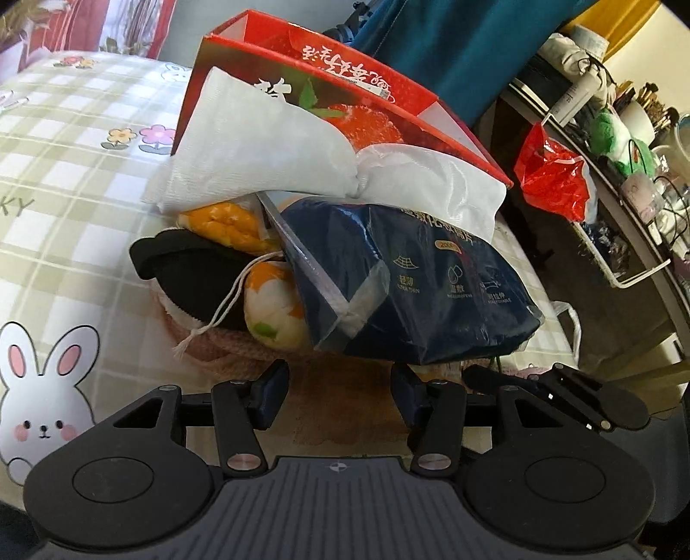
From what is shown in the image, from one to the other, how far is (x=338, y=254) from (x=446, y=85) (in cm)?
54.6

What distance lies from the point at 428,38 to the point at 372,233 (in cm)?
52.1

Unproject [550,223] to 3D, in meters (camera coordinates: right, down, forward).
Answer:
(0.663, -0.213, 0.843)

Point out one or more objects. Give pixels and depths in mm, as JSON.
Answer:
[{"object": "dark blue plastic-wrapped soft pack", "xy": [414, 280], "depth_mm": 120}]

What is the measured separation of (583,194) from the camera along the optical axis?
403mm

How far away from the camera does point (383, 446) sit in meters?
0.19

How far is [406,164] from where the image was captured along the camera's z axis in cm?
21.6

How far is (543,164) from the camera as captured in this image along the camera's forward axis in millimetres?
404

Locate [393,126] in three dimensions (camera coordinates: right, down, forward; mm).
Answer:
(41, -126, 222)

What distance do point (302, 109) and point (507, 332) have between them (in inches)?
7.13

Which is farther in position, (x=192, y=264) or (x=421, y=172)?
(x=421, y=172)

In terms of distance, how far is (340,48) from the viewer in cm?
33.3

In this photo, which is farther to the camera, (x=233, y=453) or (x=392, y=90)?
(x=392, y=90)

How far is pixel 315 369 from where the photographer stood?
0.658 feet

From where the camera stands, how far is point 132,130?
242 millimetres

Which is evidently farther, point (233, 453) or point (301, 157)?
point (301, 157)

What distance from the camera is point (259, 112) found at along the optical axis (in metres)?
0.17

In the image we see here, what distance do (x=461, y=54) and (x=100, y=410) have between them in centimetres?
65.2
